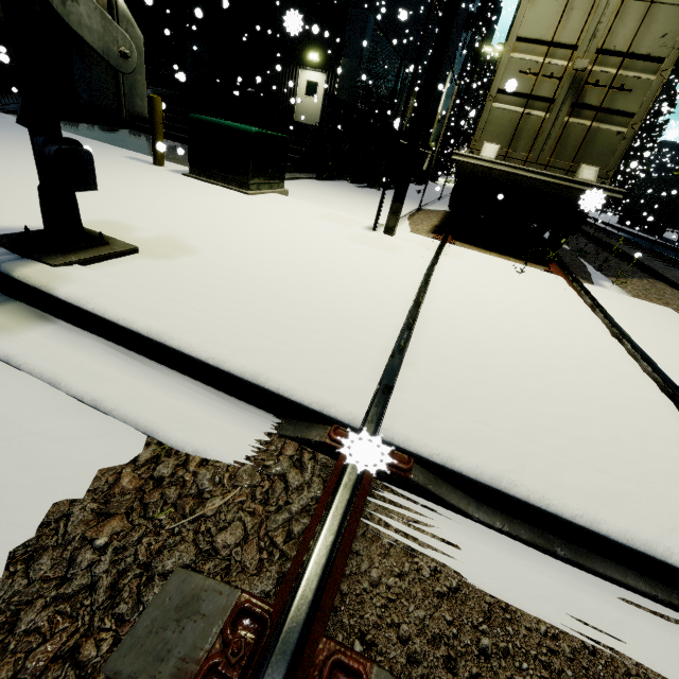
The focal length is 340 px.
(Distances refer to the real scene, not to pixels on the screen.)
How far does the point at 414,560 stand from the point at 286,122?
14.6 meters

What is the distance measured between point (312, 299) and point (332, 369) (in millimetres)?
1011

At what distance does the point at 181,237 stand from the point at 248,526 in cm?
305

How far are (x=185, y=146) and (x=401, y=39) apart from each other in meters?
27.6

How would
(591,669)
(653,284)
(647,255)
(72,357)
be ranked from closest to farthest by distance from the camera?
(591,669) < (72,357) < (653,284) < (647,255)

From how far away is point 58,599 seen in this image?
1.07 meters

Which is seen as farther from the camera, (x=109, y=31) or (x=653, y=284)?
(x=653, y=284)

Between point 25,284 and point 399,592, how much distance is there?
279cm

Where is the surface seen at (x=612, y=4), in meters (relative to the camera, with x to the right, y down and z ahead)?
(4.12, -5.05, 5.12)

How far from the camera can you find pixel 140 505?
1.37 metres

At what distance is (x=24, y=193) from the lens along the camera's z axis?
3660 millimetres

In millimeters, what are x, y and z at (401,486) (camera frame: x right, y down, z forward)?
(298, 705, 1629)

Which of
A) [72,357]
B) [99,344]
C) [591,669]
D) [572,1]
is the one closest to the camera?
[591,669]

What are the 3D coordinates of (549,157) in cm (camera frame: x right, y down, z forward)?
(379, -329, 613)

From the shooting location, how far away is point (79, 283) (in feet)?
7.29

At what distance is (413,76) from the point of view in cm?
465

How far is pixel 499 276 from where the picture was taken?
492 cm

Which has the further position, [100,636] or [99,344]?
[99,344]

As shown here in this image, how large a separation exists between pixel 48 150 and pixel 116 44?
0.81 m

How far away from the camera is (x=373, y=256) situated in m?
4.41

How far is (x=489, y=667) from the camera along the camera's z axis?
1130 mm

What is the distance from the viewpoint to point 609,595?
1417mm

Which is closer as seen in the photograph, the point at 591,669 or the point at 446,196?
the point at 591,669
